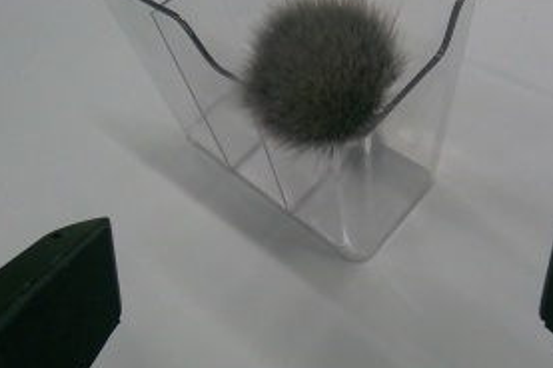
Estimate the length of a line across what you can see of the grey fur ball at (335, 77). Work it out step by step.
Real size ≈ 2.5 cm
Edges: (256, 33), (382, 103)
Size in pixels = √((382 - 256)² + (103 - 33)²) = 144 px
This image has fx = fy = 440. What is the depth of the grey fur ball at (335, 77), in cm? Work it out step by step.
Depth = focal length × real size / size in pixels = 440 × 2.5 / 144 = 7.6 cm
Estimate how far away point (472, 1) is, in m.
0.120
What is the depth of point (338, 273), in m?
0.190
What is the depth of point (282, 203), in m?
0.208
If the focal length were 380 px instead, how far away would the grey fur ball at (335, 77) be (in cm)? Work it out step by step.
Depth = focal length × real size / size in pixels = 380 × 2.5 / 144 = 6.6 cm
